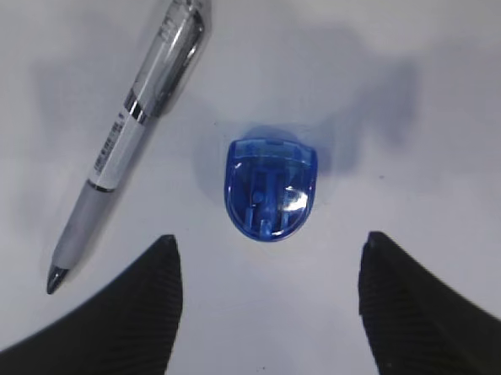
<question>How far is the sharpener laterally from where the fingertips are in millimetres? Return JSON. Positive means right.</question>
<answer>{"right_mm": 2}</answer>
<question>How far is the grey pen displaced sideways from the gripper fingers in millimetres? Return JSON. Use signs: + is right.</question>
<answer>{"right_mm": -52}</answer>
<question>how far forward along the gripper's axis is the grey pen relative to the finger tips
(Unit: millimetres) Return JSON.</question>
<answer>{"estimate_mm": 58}</answer>
